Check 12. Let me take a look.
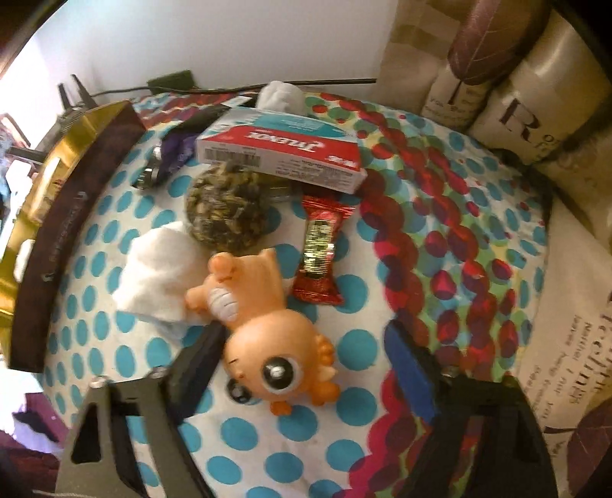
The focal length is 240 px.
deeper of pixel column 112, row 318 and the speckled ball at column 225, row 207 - pixel column 112, row 318
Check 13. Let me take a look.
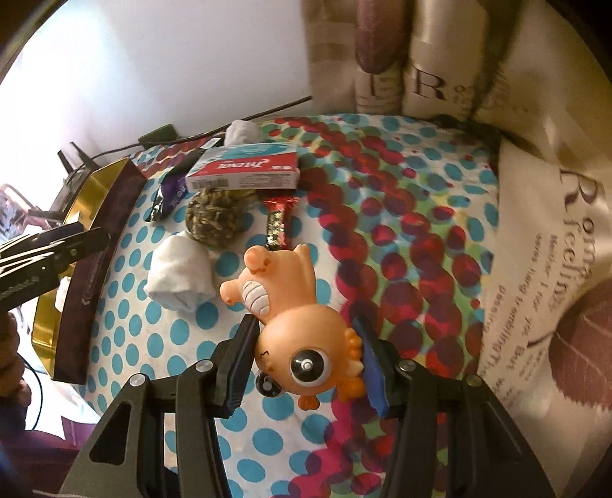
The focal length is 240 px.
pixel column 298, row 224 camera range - 0.209 m
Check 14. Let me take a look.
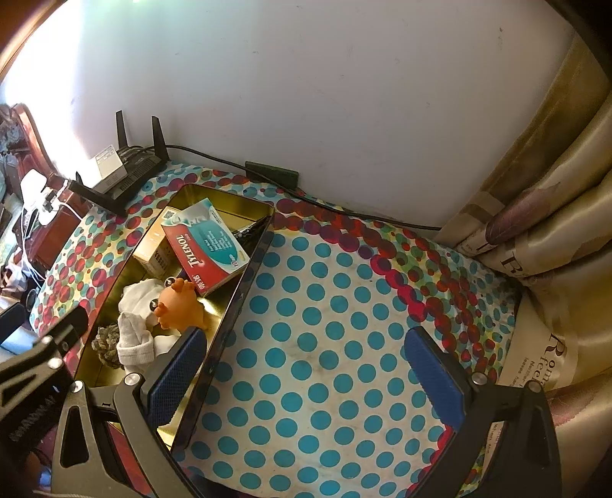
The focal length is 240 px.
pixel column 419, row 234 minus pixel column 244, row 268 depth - 0.120 m
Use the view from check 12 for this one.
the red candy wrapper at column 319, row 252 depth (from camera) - 0.131 m
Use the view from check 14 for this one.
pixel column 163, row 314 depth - 0.192 m
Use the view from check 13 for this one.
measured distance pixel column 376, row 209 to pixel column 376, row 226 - 0.018 m
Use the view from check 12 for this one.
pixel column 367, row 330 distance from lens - 0.130 m
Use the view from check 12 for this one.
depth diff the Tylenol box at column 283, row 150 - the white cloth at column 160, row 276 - 0.026 m
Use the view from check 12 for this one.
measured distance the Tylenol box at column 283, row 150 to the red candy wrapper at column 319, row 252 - 0.064 m
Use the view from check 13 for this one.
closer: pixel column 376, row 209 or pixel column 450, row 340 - pixel column 450, row 340
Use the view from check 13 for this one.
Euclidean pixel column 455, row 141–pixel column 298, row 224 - 0.233 m
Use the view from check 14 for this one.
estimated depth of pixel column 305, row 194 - 0.396 m
